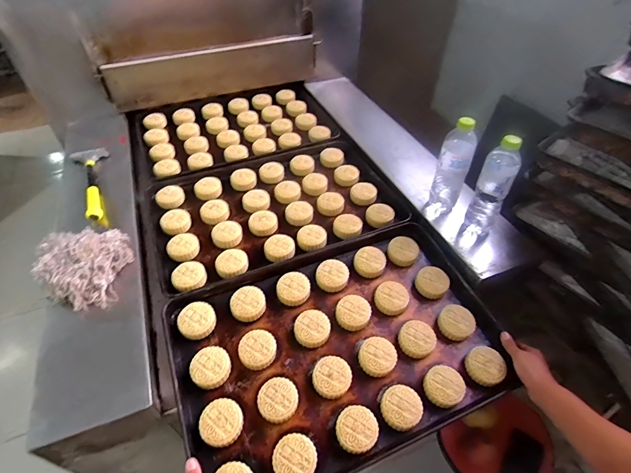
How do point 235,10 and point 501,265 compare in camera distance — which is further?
point 235,10

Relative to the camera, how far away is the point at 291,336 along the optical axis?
2.294 feet

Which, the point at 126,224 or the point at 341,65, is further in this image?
the point at 341,65

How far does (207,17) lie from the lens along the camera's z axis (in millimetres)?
1124

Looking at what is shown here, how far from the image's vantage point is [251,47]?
122.2cm

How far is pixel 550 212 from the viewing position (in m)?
0.921

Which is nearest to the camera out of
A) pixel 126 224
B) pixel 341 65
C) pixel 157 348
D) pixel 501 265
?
pixel 157 348

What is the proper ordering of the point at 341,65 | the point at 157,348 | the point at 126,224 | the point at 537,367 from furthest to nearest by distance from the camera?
the point at 341,65, the point at 126,224, the point at 157,348, the point at 537,367

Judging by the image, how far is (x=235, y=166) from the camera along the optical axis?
103.2 centimetres

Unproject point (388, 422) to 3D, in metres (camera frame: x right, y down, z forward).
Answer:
(0.123, 0.312, 0.603)

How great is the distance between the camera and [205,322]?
68.4 centimetres

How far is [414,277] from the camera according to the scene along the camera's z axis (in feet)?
2.588

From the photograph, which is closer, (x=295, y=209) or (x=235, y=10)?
(x=295, y=209)

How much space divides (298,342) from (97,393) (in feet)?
1.128

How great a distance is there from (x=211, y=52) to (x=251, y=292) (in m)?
0.884

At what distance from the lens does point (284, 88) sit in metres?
1.353

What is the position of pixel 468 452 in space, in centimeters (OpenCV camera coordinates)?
(37.9, 53.5, 89.0)

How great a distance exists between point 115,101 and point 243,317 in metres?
0.890

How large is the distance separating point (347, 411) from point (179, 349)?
1.062 ft

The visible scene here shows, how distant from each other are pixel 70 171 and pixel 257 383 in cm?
79.1

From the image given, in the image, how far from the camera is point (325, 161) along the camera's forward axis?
1.070 meters

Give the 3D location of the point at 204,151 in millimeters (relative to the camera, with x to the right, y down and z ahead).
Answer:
(-334, -255, 1079)

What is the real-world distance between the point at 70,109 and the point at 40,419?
953 millimetres
